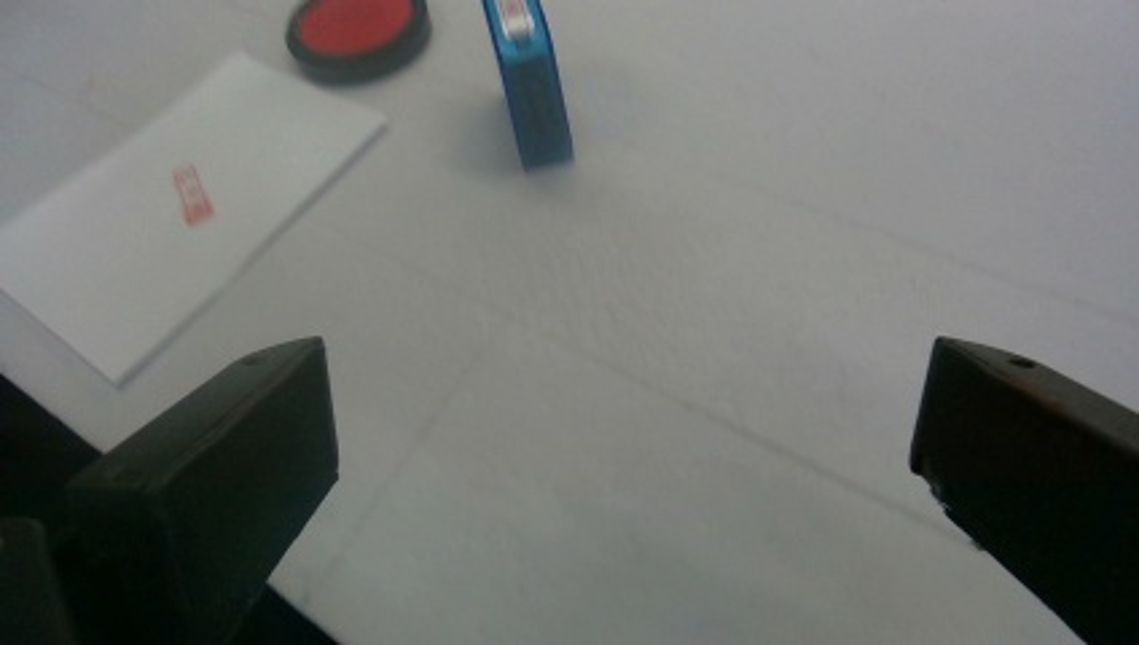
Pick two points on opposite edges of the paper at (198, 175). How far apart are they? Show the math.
True size ≈ 14.6 cm
Edges: (43, 324), (297, 81)
Size in pixels = √((297 − 43)² + (324 − 81)²) = 352 px
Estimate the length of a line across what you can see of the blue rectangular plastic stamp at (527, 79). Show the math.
True size ≈ 1.9 cm
Edges: (505, 85), (558, 73)
Size in pixels = √((558 − 505)² + (85 − 73)²) = 54 px
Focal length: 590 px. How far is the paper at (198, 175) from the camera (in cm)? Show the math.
Depth = focal length × true size ÷ size in pixels = 590 × 14.6 ÷ 352 = 24.5 cm
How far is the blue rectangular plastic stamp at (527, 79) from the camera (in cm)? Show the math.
Depth = focal length × true size ÷ size in pixels = 590 × 1.9 ÷ 54 = 20.8 cm
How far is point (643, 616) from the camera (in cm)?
15.6
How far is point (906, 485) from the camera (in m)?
0.165
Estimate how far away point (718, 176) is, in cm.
22.7
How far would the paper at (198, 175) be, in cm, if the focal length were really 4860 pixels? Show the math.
Depth = focal length × true size ÷ size in pixels = 4860 × 14.6 ÷ 352 = 201.6 cm
